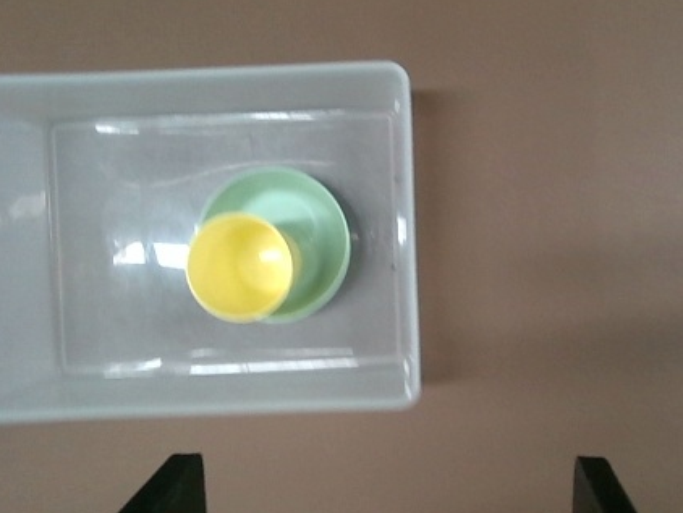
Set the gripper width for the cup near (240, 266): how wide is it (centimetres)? 7.5 centimetres
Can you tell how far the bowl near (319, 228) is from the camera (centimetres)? 53.6 centimetres
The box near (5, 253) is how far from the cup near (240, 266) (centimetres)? 19.1 centimetres
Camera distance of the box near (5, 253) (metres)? 0.482 metres
